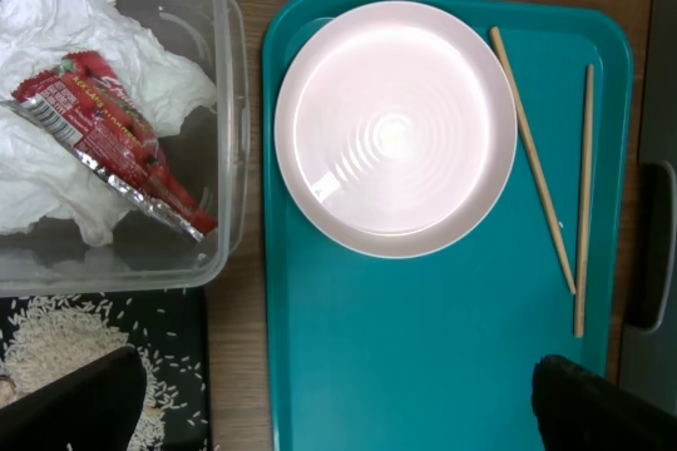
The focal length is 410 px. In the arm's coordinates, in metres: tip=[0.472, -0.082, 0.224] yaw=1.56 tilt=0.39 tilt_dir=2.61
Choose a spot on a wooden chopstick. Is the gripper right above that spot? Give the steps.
Wooden chopstick: pixel (553, 221)
Where the gripper would land: (281, 236)
Error right in the picture ≈ 0.234 m
Error up in the picture ≈ 0.011 m
Picture right, in the arm's axes = (cos(yaw), sin(yaw)) = (cos(1.56), sin(1.56)) = (0.011, 1.000)
Picture up, in the arm's axes = (-sin(yaw), cos(yaw)) = (-1.000, 0.011)
Move = error right × picture right + error up × picture up = 0.234 × (0.011, 1.000) + 0.011 × (-1.000, 0.011) = (-0.008, 0.234) m
Goal = tip + move = (0.472, -0.082) + (-0.008, 0.234) = (0.464, 0.152) m
Distance to move = √((-0.008)² + 0.234²) = 0.234 m
Lined up (within 0.02 m)? 0.234 ≥ 0.02, so no
